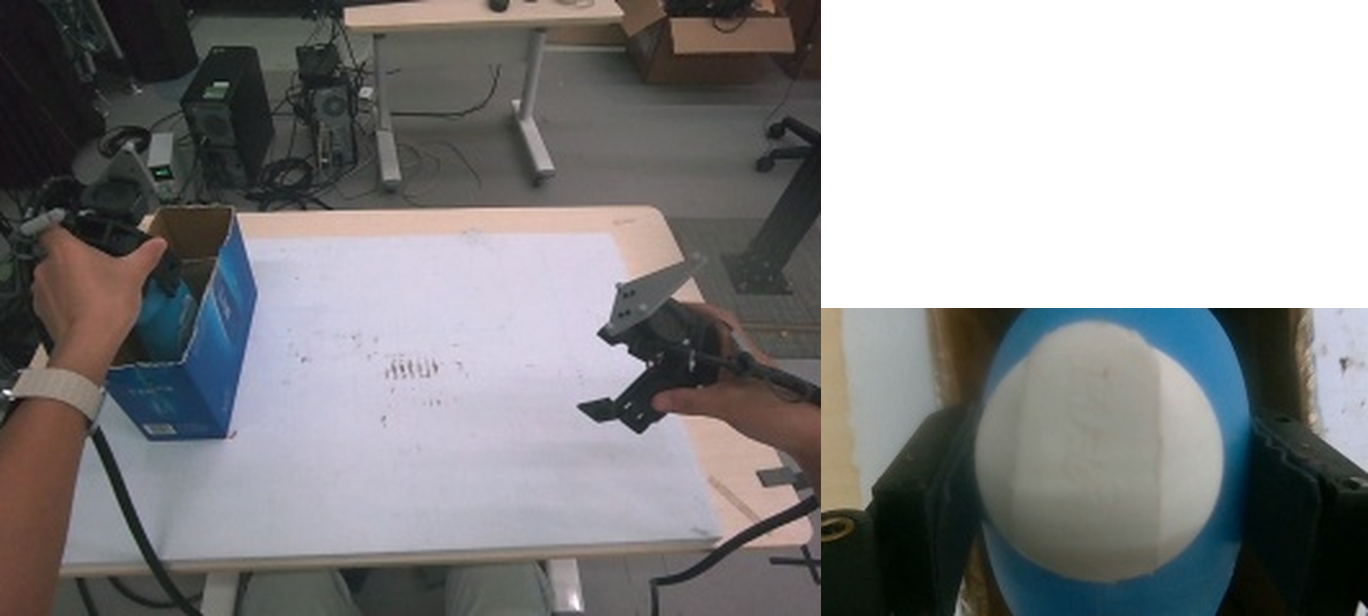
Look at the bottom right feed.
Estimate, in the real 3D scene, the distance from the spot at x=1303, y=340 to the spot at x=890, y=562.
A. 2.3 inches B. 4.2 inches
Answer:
B. 4.2 inches
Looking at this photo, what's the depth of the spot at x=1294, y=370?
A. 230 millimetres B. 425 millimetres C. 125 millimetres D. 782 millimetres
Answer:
C. 125 millimetres
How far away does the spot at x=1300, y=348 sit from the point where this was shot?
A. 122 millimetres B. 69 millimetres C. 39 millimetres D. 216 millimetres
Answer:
A. 122 millimetres
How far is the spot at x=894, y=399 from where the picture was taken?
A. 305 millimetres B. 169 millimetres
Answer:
A. 305 millimetres
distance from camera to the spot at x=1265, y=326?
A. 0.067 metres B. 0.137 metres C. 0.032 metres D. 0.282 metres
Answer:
B. 0.137 metres
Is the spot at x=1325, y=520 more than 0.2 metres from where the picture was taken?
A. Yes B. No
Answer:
B. No
